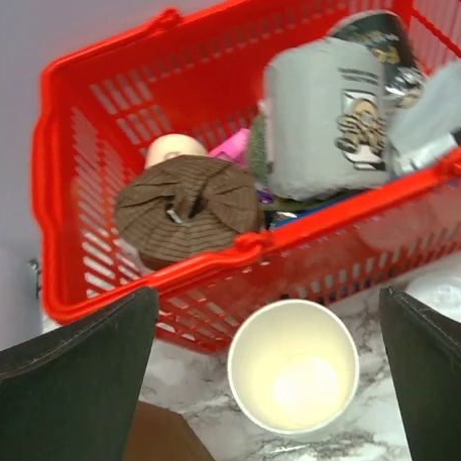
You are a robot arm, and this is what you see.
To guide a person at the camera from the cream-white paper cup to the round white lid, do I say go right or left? right
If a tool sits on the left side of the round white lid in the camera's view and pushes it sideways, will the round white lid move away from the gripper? yes
